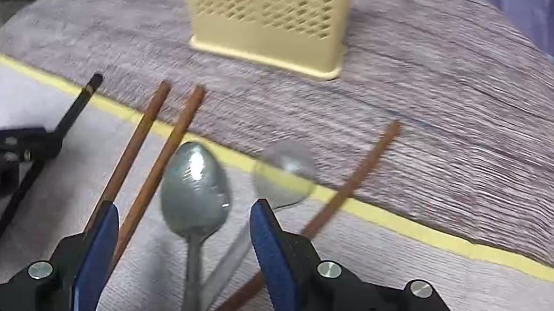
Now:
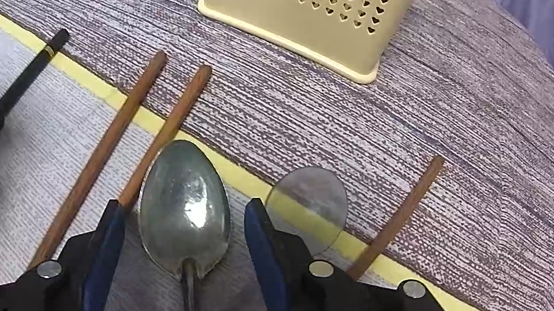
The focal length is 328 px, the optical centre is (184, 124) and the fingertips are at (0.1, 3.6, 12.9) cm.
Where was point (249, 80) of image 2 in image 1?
[234, 92]
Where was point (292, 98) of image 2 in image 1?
[270, 99]
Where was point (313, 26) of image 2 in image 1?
[279, 42]
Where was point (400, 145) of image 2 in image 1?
[364, 120]
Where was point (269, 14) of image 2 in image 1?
[244, 39]
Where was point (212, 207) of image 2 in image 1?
[213, 184]
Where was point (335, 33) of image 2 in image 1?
[297, 44]
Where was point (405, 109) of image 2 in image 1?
[367, 92]
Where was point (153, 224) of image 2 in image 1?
[169, 201]
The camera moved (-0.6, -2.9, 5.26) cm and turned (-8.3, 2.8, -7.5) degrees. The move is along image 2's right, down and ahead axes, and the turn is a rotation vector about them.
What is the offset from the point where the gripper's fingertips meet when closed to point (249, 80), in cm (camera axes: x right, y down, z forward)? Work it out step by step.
Same point in image 1: (234, 92)
Lens distortion: small
With the camera's turn undone = (234, 92) rotated by (8.3, -2.8, 7.5) degrees = (226, 49)
Disparity in y = 49 - 80 = -31 px
Pixels from centre = 49 - 124 = -75 px
Depth = (focal length · move down - pixels from centre · move ahead) / disparity = (328 · (-2.9) - (-75) · 5.26) / (-31) = (-951.2 - (-394.5)) / (-31) = -556.7 / (-31) = 18.0 cm
Right of the camera = (x - centre x) · depth / focal length = (249 - 184) · 18.0 / 328 = 3.6 cm
Down from the camera = (y - centre y) · depth / focal length = (80 - 124) · 18.0 / 328 = -2.4 cm
From the fingertips = (right, down, depth) - fingertips = (3.6, -2.4, 18.0) - (0.1, 3.6, 12.9) = (3.5, -6.0, 5.1) cm
Is that point where the fingertips would close? no
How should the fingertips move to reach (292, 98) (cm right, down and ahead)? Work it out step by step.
Same point in image 1: (270, 99)
Lens distortion: small
With the camera's turn undone = (270, 99) rotated by (8.3, -2.8, 7.5) degrees = (260, 62)
Disparity in y = 62 - 98 = -36 px
Pixels from centre = 62 - 124 = -62 px
Depth = (focal length · move down - pixels from centre · move ahead) / disparity = (328 · (-2.9) - (-62) · 5.26) / (-36) = (-951.2 - (-326.12)) / (-36) = -625.08 / (-36) = 17.4 cm
Right of the camera ≈ 6.0 cm
Down from the camera ≈ -1.4 cm
From the fingertips = (right, down, depth) - fingertips = (6.0, -1.4, 17.4) - (0.1, 3.6, 12.9) = (5.9, -5.0, 4.5) cm
Is that point where the fingertips would close? no
